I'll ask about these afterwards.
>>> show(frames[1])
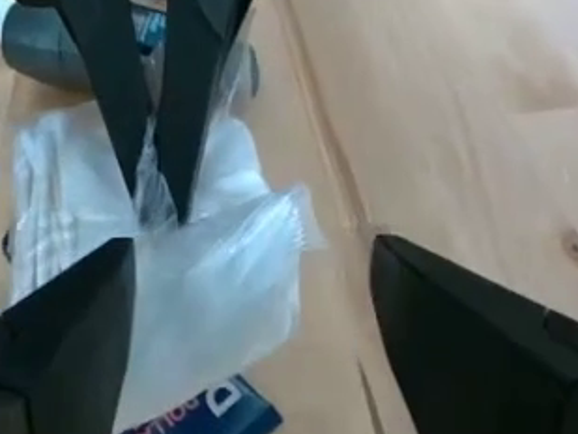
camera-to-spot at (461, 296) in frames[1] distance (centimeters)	8.5
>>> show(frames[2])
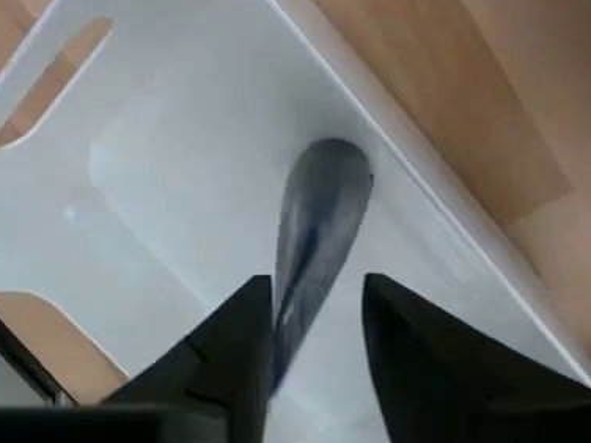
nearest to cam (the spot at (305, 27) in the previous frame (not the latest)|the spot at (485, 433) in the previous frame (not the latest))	spot at (485, 433) in the previous frame (not the latest)
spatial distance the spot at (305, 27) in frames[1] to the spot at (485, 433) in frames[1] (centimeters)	25.4
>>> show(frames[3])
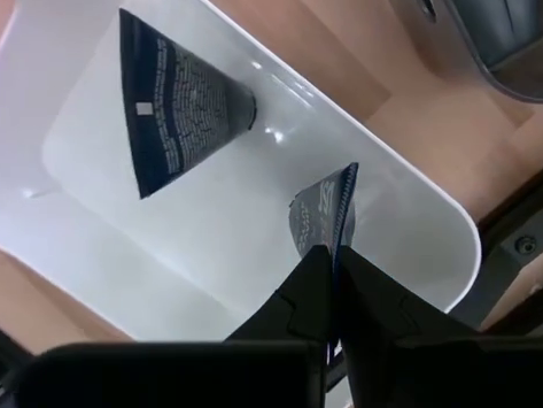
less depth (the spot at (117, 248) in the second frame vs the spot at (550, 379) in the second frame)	spot at (550, 379) in the second frame
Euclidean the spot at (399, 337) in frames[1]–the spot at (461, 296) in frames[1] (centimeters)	1.9
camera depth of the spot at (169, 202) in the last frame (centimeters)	21.8
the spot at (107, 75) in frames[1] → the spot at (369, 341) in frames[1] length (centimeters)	12.9
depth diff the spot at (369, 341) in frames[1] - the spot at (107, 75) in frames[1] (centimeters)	9.3
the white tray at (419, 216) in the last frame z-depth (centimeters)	19.1
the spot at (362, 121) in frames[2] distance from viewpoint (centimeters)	18.8
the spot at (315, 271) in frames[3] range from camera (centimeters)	8.6
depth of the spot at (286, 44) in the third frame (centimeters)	18.6
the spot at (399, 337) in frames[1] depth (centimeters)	10.1
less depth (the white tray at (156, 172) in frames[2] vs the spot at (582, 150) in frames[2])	spot at (582, 150) in frames[2]
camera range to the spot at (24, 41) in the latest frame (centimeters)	18.3
